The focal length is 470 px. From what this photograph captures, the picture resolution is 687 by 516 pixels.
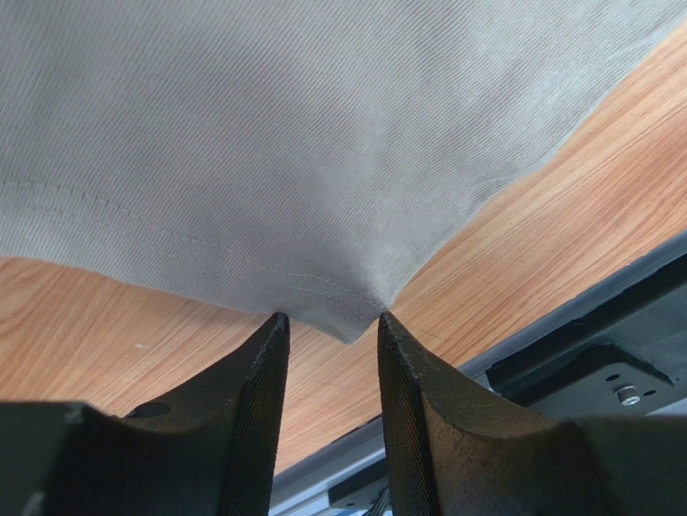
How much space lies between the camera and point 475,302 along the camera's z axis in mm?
161

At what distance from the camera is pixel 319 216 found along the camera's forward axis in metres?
0.117

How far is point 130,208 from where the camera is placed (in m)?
0.107

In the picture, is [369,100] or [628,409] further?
[628,409]

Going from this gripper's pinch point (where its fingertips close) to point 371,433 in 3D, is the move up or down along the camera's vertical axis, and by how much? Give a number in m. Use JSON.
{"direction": "down", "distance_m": 0.072}

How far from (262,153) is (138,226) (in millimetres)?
37

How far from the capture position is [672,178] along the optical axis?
5.08 inches

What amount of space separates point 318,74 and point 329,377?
0.127 m

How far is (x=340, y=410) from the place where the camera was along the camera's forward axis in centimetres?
21.2

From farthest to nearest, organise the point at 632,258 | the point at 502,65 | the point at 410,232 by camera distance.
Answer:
the point at 632,258 > the point at 410,232 > the point at 502,65

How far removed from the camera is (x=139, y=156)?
0.318 ft

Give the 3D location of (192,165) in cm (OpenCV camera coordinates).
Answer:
(-3.3, -2.0, 10.1)

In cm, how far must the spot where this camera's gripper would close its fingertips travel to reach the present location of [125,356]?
7.0

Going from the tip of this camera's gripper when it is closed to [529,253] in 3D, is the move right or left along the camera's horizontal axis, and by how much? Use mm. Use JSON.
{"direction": "right", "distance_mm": 61}

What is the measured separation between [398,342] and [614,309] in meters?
0.118

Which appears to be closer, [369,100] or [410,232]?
[369,100]

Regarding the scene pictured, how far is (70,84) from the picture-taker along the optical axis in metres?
0.083

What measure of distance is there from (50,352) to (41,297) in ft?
0.092

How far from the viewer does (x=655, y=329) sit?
0.631 ft

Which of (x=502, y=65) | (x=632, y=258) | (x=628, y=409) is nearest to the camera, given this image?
(x=502, y=65)

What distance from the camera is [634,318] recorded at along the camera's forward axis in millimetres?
184

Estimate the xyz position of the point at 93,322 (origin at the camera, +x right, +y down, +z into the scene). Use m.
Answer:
(-0.074, 0.019, 0.135)

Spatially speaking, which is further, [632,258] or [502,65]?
[632,258]

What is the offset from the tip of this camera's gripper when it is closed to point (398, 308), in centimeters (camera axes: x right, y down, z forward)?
(2.2, -0.4, 0.7)

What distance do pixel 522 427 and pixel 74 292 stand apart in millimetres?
116

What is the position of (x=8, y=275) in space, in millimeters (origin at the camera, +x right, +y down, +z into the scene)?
(-86, 4, 116)

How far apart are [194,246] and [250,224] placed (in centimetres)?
1.6
